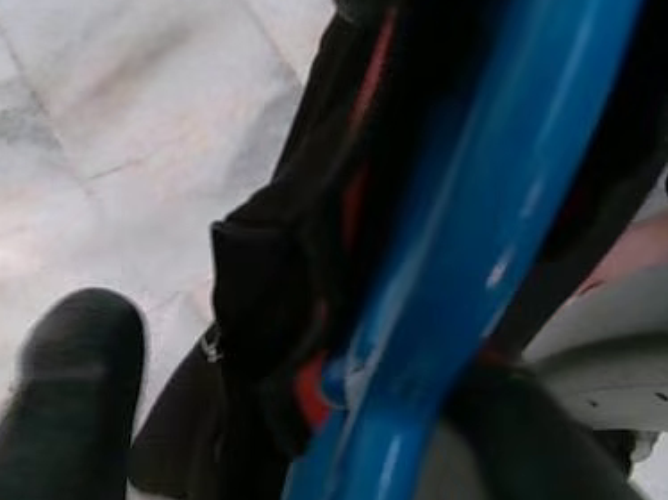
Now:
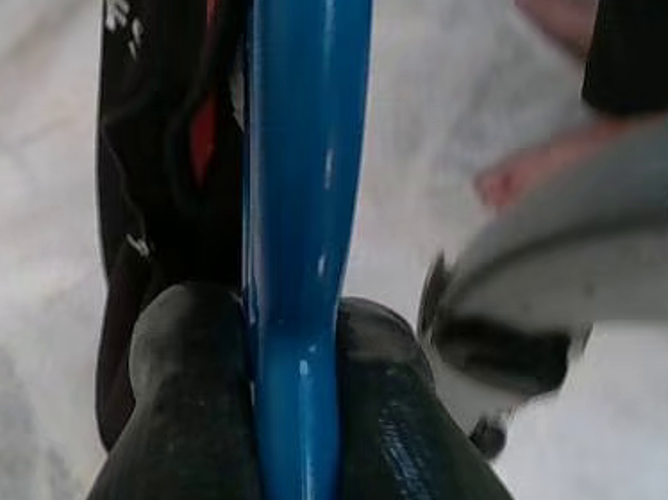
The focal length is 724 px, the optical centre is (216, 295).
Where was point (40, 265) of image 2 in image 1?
hidden
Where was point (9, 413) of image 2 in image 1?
hidden
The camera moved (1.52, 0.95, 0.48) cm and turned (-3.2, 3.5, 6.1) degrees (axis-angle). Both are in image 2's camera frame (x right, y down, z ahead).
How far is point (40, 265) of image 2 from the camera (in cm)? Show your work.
Same point in image 1: hidden, so can't triangulate
Depth ≈ 83.7 cm
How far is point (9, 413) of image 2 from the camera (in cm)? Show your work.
Same point in image 1: hidden, so can't triangulate
Depth ≈ 78.4 cm
